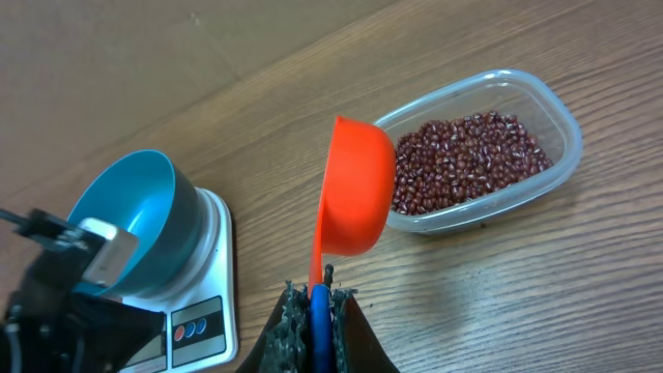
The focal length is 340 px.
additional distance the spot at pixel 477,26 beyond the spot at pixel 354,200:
29.6 cm
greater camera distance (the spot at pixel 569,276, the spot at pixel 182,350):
The spot at pixel 182,350
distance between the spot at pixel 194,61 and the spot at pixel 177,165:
17.0 cm
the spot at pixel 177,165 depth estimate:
53.2 cm
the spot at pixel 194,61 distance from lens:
54.3 cm
